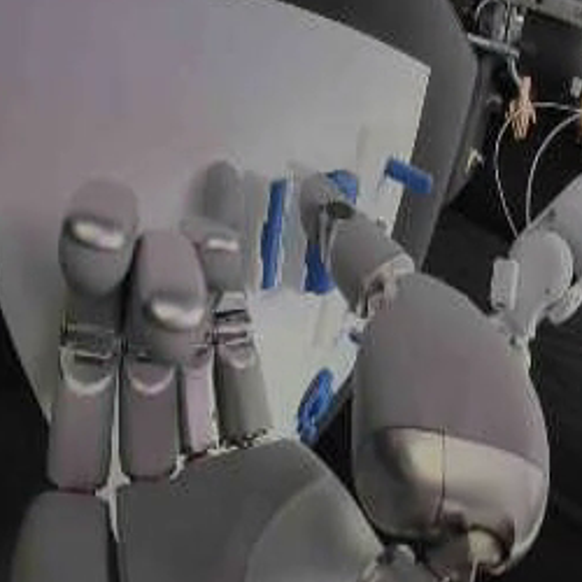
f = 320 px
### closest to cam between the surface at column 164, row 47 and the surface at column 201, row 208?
the surface at column 164, row 47

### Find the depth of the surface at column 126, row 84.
approximately 3.2 inches

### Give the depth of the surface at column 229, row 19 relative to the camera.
approximately 3.9 inches

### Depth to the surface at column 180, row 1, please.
approximately 3.2 inches

